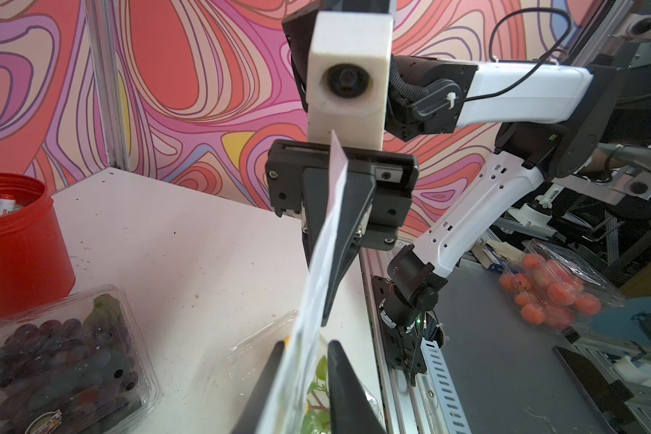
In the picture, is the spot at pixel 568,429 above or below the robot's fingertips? below
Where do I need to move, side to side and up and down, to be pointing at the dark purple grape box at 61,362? left 25.5 centimetres, down 15.4 centimetres
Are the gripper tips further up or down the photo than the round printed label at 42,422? up
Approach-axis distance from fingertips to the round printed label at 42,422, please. 5.2 centimetres
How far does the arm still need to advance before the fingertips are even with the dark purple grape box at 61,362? 10.1 centimetres
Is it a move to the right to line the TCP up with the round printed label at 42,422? no
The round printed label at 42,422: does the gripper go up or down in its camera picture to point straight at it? down
